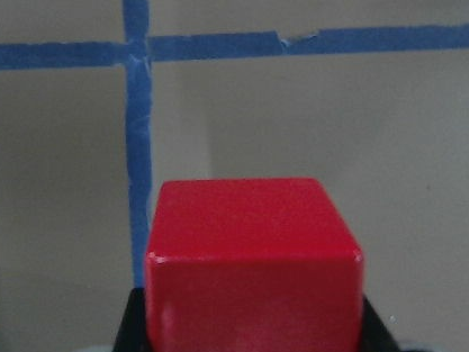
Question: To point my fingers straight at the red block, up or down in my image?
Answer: It has to go up to point at the red block.

